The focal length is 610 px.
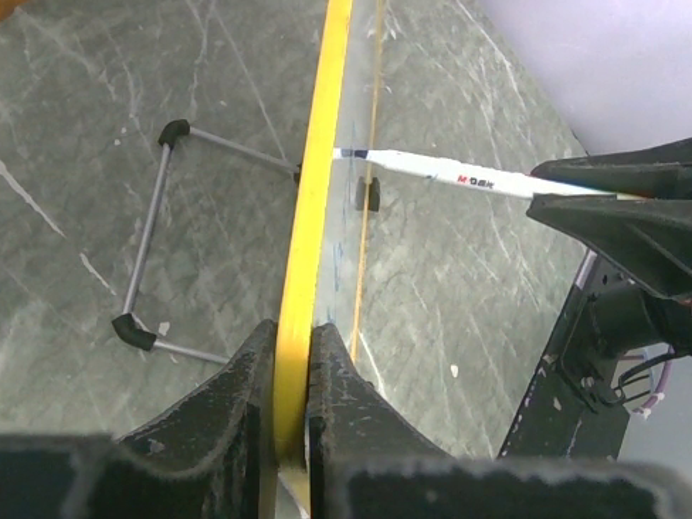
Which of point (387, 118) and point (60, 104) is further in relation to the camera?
point (387, 118)

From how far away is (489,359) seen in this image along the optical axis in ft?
1.724

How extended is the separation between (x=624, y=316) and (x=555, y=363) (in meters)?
0.090

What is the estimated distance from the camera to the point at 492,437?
495 mm

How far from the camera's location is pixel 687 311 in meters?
0.546

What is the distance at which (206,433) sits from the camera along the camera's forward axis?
0.081 meters

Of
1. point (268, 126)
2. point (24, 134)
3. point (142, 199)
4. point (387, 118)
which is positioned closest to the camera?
point (24, 134)

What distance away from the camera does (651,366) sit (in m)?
0.641

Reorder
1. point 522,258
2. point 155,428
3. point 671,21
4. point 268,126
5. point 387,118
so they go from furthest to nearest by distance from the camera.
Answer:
point 671,21, point 522,258, point 387,118, point 268,126, point 155,428

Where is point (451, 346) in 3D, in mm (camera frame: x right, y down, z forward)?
(86, 71, 503)

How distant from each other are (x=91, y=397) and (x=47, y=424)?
2.5 centimetres

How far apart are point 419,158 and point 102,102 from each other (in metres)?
0.232

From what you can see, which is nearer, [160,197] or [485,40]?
[160,197]

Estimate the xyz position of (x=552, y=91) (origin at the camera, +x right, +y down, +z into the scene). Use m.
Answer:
(0.274, -0.224, 0.824)

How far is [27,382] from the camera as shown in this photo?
300 millimetres

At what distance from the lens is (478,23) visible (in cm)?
72.3

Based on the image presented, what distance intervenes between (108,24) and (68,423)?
0.260 m

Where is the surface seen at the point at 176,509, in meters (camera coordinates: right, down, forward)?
(-0.013, 0.020, 0.047)

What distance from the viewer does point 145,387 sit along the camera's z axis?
13.23 inches

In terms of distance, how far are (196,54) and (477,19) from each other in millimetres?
412

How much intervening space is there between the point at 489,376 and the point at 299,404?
1.476 ft

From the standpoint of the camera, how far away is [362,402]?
0.309ft

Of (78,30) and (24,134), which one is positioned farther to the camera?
(78,30)
